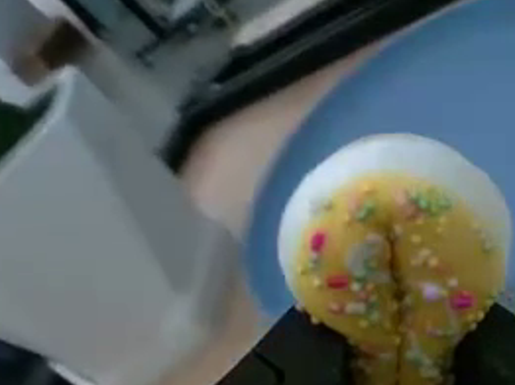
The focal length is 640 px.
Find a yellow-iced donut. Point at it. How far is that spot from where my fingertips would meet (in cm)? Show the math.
Where the fingertips would meet: pixel (380, 290), depth ≈ 11.0 cm
Yellow-iced donut: pixel (392, 234), depth ≈ 7.9 cm
Forward = object depth - fingertip depth = 7.9 - 11.0 = -3.1 cm
Right of the fingertips ≈ -0.1 cm
Down from the fingertips ≈ -1.2 cm
Distance = sqrt(forward^2 + right^2 + down^2) = sqrt((-3.1)^2 + (-0.1)^2 + (-1.2)^2) = 3.3 cm
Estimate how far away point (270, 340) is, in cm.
7.9
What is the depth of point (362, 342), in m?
0.082
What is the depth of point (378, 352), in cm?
8.3
